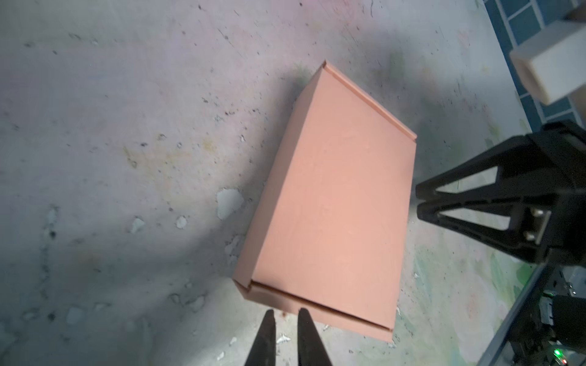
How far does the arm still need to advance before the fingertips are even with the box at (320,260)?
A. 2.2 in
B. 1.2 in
B.
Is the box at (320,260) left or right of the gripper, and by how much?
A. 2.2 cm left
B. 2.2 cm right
B.
